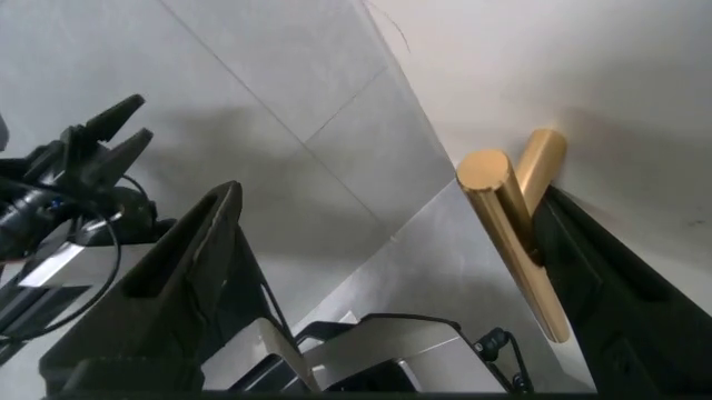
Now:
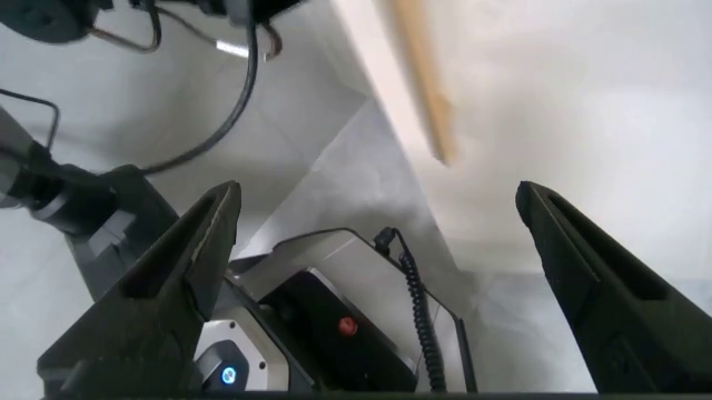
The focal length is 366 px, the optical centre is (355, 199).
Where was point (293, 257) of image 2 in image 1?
[383, 338]
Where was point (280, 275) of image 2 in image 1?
[366, 357]
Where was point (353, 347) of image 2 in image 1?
out of view
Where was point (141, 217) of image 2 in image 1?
[236, 278]
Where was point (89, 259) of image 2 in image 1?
hidden
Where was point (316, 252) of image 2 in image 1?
[410, 342]
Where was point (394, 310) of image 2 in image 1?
out of view
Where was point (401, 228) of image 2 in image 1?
[518, 330]
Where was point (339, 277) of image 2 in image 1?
[432, 380]
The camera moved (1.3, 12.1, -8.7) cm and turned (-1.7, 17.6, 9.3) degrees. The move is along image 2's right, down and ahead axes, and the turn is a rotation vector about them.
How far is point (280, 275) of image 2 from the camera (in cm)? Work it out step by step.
Same point in image 1: (366, 357)
Lens distortion: small
With the camera's turn undone = (366, 357) rotated by (1.7, -17.6, -9.3) degrees = (278, 354)
Shift in y = 354 - 275 = 79 px
Pixels from centre = 354 - 199 = 155 px
Depth = (focal length * move down - pixels from centre * move ahead) / shift = (366 * 12.1 - 155 * (-8.7)) / 79 = (4428.6 - (-1348.5)) / 79 = 5777.1 / 79 = 73.1 cm
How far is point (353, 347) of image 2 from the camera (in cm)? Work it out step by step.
Same point in image 1: out of view, so can't triangulate
Depth ~ 65.5 cm
